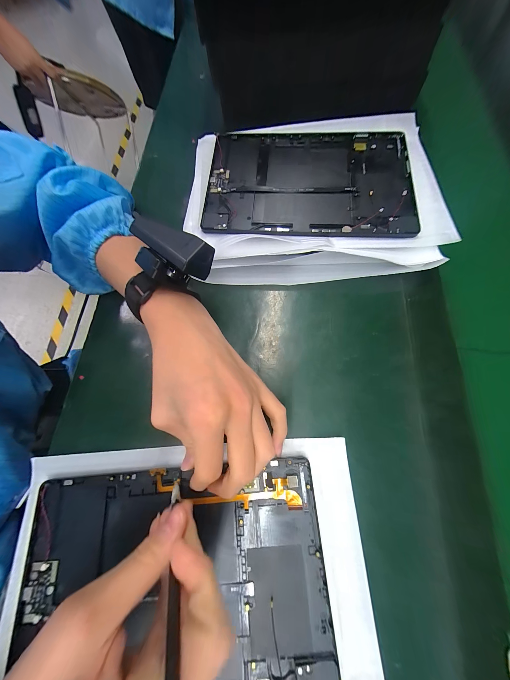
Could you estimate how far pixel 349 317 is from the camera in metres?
0.237

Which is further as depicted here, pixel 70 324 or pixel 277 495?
pixel 70 324

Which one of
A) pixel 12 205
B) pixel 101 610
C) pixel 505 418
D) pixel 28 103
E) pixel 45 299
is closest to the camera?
pixel 101 610

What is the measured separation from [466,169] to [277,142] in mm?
800

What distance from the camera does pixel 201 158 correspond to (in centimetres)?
28.2

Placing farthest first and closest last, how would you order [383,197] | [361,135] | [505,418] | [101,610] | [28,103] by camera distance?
[28,103], [505,418], [361,135], [383,197], [101,610]

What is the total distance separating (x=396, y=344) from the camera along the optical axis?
224 mm

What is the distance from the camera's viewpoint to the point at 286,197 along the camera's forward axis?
26.5cm

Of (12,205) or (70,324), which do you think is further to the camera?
(70,324)

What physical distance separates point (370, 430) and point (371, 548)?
0.300ft

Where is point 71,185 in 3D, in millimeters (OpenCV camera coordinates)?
(-168, -141, 204)

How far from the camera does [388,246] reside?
0.775ft

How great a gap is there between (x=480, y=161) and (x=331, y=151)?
81.1cm

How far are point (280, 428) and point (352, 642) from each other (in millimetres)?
156

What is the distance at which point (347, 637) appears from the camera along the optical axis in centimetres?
16.4

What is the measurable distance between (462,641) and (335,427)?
165 millimetres

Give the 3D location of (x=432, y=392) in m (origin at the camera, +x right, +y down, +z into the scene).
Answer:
(0.167, 0.049, 0.209)

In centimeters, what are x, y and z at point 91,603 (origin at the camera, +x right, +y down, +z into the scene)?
(-8.1, 13.1, 11.0)

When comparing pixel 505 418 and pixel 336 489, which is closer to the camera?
pixel 336 489

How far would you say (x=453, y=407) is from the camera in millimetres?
202

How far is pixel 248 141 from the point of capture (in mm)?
289

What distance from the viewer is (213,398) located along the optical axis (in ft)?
0.479

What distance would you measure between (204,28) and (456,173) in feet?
2.741
